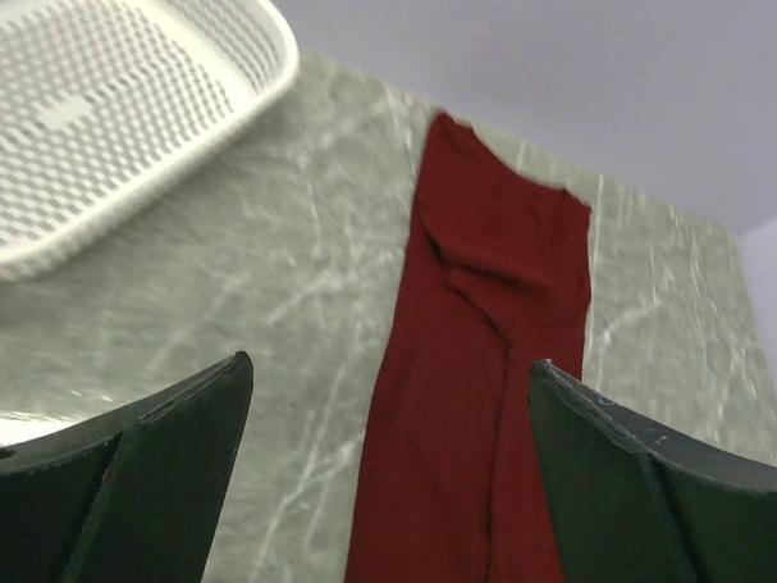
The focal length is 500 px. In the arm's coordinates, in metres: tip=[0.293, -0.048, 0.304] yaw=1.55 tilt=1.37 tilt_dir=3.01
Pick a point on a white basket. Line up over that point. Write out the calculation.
White basket: pixel (123, 90)
Where the gripper would land: (225, 481)
Offset right in the picture ≈ -0.147 m
Offset up in the picture ≈ 0.321 m
Picture right, in the arm's axes = (cos(yaw), sin(yaw)) = (cos(1.55), sin(1.55)) = (0.021, 1.000)
Picture up, in the arm's axes = (-sin(yaw), cos(yaw)) = (-1.000, 0.021)
Move = offset right * picture right + offset up * picture up = -0.147 * (0.021, 1.000) + 0.321 * (-1.000, 0.021) = (-0.324, -0.140) m
Goal = tip + move = (0.293, -0.048) + (-0.324, -0.140) = (-0.031, -0.188) m
Length of the move = sqrt((-0.324)^2 + (-0.140)^2) = 0.353 m
Lined up to begin with (within 0.02 m)? 0.353 >= 0.02, so no
